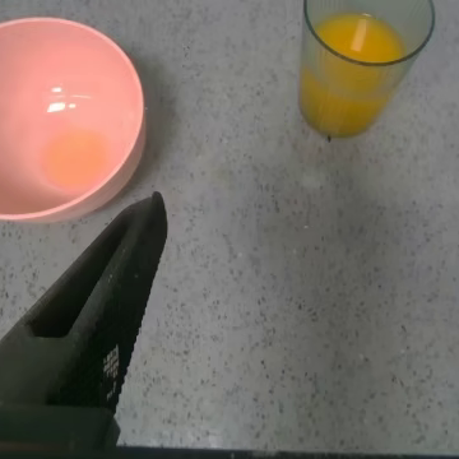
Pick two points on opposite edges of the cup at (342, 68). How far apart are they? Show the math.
Physical size ≈ 7.4 cm
Edges: (300, 68), (409, 68)
Size in pixels = 409 − 300 = 109 px
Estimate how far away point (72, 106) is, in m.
0.329
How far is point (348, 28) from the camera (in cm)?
30.2
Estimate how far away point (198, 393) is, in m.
0.297
